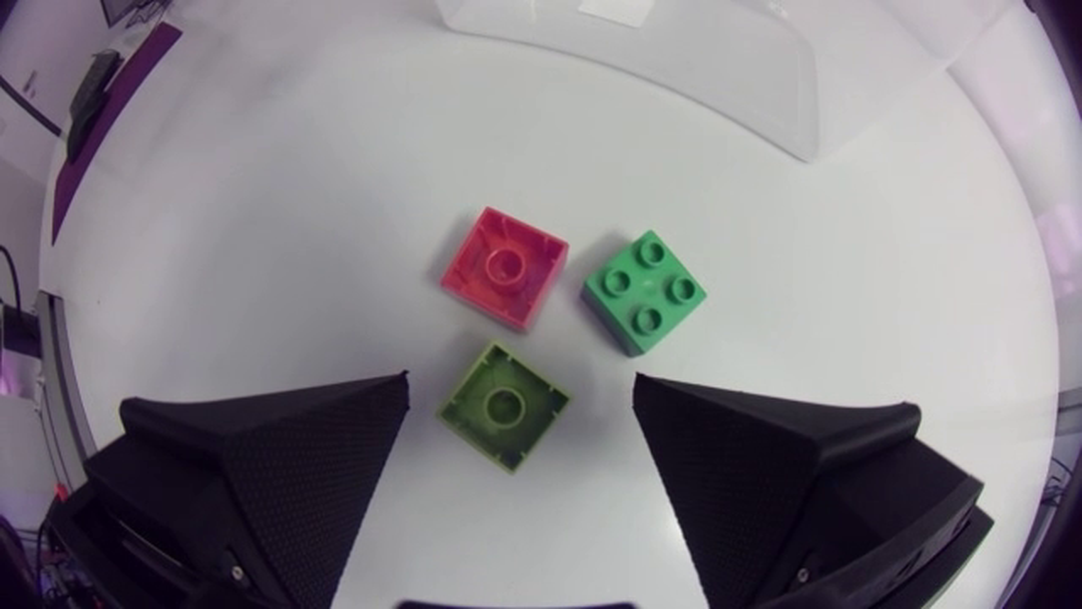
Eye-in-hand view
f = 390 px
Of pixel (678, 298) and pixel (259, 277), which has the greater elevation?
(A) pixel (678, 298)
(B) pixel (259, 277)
(A) pixel (678, 298)
